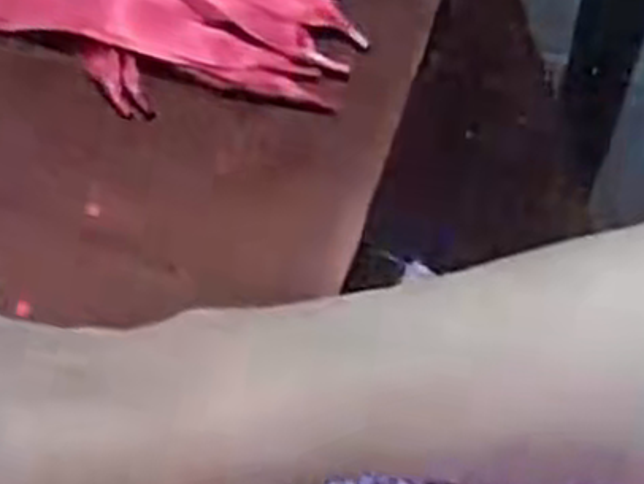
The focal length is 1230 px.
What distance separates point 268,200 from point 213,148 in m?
0.029

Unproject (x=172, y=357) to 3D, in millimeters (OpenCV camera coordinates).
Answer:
(-40, 31, 326)

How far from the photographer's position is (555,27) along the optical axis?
4.271ft

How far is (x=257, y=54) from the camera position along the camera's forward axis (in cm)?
47.6

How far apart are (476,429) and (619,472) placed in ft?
0.160

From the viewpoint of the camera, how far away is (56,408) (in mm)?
301

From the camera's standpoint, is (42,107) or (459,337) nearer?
(459,337)

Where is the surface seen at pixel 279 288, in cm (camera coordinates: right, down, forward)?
(-1.6, 1.7, 45.2)

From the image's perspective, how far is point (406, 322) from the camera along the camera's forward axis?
346 millimetres

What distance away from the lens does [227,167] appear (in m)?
0.455

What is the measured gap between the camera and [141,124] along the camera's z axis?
0.459 metres

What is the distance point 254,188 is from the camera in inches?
17.97

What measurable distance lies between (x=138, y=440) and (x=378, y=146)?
199mm

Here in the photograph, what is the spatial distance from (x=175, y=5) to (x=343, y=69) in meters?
0.072

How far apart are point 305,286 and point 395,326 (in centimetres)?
11.3

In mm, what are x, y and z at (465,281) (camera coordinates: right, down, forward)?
(41, 11, 359)

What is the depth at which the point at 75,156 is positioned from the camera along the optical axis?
452mm

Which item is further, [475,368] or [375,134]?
[375,134]

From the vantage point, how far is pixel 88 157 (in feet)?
1.484

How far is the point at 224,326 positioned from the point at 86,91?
0.545ft
